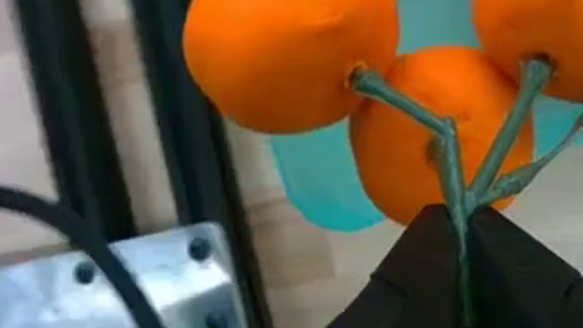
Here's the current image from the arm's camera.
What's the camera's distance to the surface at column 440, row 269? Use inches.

3.0

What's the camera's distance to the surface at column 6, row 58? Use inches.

11.6

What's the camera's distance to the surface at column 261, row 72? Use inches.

4.4

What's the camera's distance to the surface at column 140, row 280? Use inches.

9.9

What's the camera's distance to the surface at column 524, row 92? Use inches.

4.1

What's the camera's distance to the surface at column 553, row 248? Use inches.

8.6

